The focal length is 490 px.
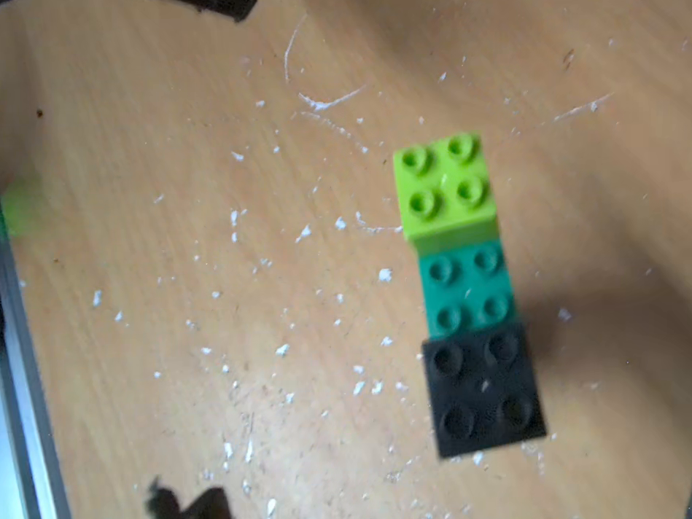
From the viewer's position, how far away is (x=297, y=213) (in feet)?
1.208

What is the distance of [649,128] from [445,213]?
22.5 cm

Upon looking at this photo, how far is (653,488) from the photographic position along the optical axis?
0.234 meters

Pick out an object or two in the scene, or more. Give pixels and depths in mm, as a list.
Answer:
- lime brick [447,191]: 162 mm
- black brick [485,392]: 138 mm
- teal bar [468,286]: 162 mm

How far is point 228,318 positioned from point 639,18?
35.9 centimetres

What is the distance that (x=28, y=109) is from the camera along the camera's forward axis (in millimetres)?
509

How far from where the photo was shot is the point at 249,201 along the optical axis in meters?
0.387

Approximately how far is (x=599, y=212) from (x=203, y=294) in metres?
0.276

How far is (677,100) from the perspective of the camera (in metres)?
0.291

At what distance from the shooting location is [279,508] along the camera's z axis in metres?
0.306

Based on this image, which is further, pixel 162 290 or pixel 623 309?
pixel 162 290

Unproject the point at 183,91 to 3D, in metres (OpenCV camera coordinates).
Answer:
(-0.134, -0.136, 0.451)

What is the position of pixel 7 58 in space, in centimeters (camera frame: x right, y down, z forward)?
(-32.0, -18.5, 54.7)

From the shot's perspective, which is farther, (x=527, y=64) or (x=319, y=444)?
(x=527, y=64)

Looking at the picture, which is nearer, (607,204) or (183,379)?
(607,204)

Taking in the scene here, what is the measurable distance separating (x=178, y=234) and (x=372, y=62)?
0.194 meters

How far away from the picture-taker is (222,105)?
1.411ft

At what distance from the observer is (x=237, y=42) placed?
0.450 m
